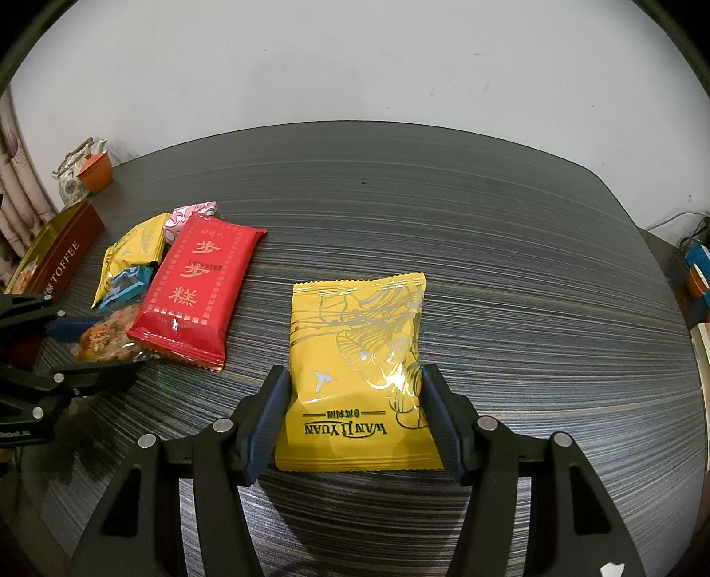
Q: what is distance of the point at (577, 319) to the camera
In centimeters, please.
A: Estimated at 13 centimeters.
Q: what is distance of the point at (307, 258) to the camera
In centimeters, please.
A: Estimated at 17 centimeters.
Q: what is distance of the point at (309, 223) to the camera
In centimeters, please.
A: Estimated at 19 centimeters.
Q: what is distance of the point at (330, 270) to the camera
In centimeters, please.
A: Estimated at 16 centimeters.
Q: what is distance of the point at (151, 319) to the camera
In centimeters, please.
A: Estimated at 12 centimeters.
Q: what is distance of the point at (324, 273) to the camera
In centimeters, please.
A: Estimated at 16 centimeters.
